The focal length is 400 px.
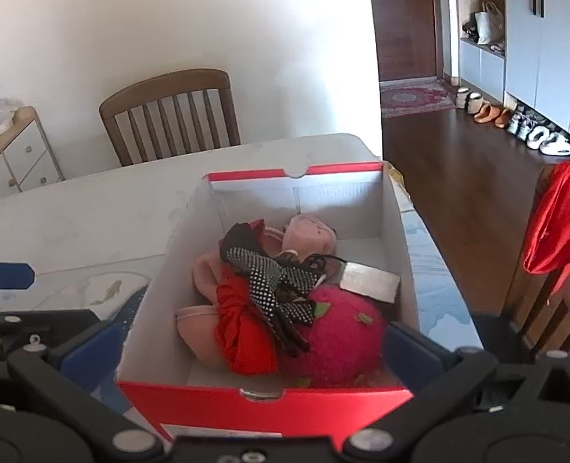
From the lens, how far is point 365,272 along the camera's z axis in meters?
0.333

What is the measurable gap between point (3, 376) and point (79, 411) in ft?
0.087

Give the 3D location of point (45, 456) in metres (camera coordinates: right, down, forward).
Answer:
(-0.035, 0.033, 0.045)

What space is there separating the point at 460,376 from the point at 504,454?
0.089 feet

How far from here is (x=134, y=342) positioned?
0.279 meters

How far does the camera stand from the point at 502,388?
0.244 feet

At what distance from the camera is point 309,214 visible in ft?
1.509

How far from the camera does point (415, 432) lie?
0.193ft

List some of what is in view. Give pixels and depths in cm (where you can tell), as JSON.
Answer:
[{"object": "small card", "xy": [368, 280]}, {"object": "side cabinet", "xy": [14, 153]}, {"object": "magenta plush", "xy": [345, 338]}, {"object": "red box", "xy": [263, 396], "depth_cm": 23.6}]

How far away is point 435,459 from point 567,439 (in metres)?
0.025

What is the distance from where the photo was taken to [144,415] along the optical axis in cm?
26.6

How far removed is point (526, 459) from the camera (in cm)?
4.6

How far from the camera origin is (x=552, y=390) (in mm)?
73

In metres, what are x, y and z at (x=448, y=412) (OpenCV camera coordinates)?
(0.030, 0.033, 0.064)
